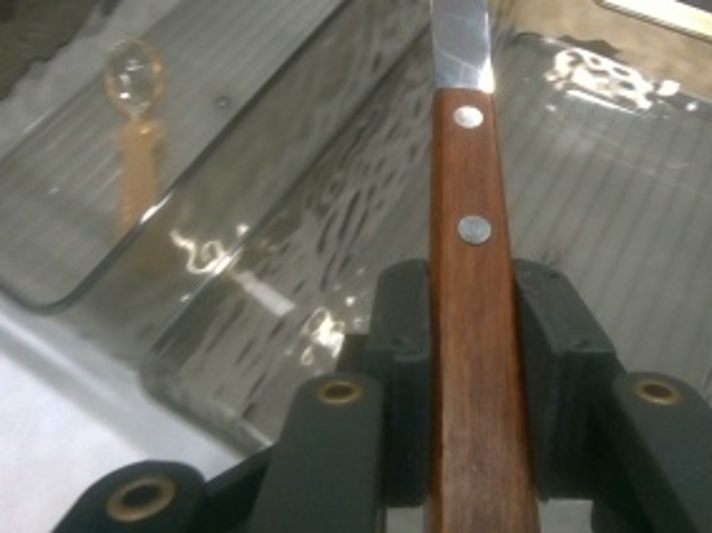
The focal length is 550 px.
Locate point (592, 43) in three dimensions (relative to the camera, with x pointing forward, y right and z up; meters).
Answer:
(0.283, 0.129, 0.121)

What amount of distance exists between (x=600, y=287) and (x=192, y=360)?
17.2 centimetres

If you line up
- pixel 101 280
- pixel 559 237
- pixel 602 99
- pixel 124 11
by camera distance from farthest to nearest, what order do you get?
1. pixel 124 11
2. pixel 602 99
3. pixel 559 237
4. pixel 101 280

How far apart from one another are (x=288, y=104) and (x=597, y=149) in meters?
0.154

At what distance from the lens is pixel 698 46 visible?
0.249 m

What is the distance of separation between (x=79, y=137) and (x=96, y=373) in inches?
5.02

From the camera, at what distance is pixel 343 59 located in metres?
0.223

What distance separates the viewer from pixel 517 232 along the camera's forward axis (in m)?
0.241

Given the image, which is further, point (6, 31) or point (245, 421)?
point (6, 31)

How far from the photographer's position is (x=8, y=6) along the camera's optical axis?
274 millimetres

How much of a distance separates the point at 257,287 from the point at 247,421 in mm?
54

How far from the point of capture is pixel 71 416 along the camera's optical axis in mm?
226

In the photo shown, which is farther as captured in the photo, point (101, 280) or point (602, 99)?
point (602, 99)

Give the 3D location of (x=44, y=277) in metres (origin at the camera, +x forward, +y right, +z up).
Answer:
(0.255, -0.135, -0.005)

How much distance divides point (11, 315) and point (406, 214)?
0.573 ft

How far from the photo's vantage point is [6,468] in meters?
0.219

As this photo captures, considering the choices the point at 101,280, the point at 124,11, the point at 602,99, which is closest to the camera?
the point at 101,280

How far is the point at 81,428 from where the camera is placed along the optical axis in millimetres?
223

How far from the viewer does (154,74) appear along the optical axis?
29.6cm

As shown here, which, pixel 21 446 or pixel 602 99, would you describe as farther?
pixel 602 99

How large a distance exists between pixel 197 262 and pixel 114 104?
140 millimetres

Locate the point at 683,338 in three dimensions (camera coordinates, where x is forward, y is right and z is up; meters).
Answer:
(0.213, 0.136, -0.030)

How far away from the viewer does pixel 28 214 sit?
0.892 ft
